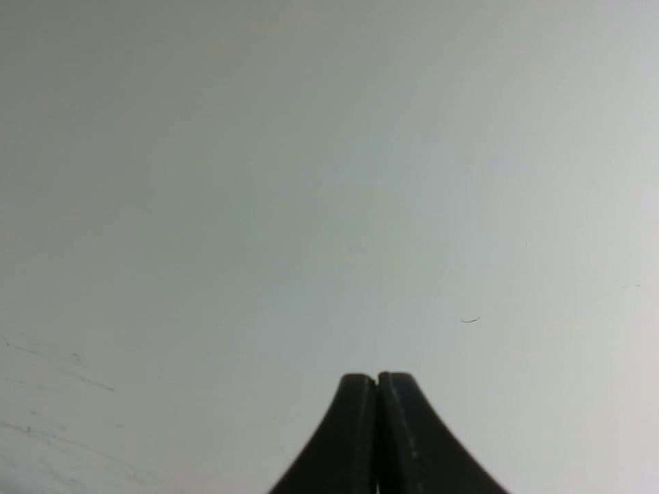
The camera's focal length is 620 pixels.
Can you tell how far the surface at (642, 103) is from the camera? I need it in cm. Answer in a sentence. The distance from the camera to the surface at (642, 103) comes out to 38.1 centimeters.
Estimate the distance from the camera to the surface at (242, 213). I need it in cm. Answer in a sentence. Relative to the camera, the surface at (242, 213) sits at a depth of 43.2 centimeters.
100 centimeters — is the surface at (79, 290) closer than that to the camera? Yes
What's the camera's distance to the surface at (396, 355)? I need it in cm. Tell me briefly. The surface at (396, 355) is at a depth of 42.7 centimeters.
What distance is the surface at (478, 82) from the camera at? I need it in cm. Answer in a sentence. Looking through the camera, the surface at (478, 82) is about 39.6 centimeters away.
